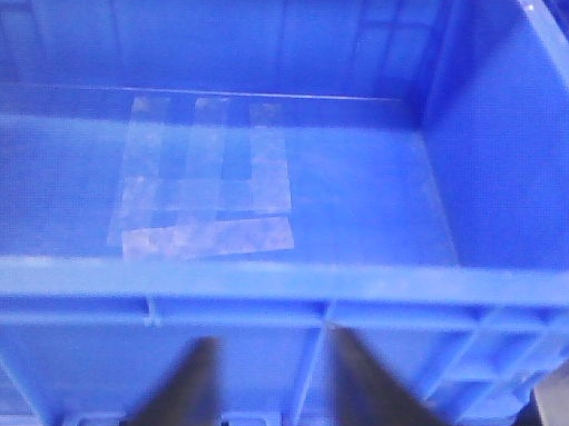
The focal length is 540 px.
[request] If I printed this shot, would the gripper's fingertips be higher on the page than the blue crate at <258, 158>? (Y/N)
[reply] N
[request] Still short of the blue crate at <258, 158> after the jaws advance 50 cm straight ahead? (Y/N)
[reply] N
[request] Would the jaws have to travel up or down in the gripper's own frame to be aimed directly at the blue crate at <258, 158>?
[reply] down
